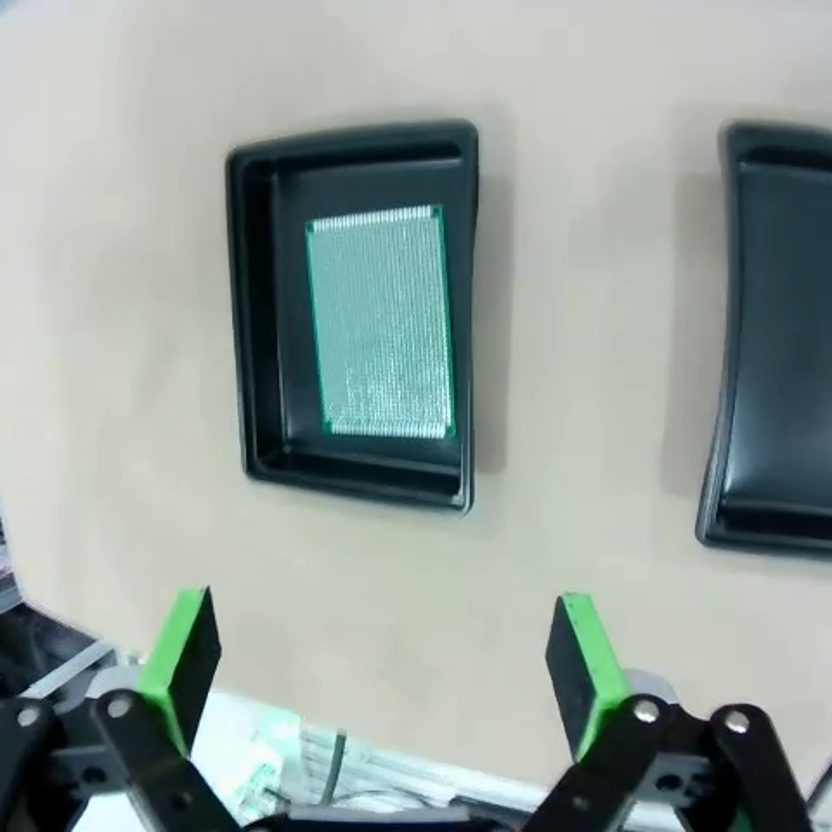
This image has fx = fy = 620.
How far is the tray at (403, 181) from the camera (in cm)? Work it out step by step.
Actual size ≈ 18.7 cm
Edges: (352, 130), (352, 494)
Apparent size = 494 − 130 = 364 px
Distance from the camera = focal length × actual size ÷ apparent size = 620 × 18.7 ÷ 364 = 31.9 cm
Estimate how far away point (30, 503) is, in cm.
52.3
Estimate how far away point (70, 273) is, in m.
0.423
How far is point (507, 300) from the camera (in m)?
0.298
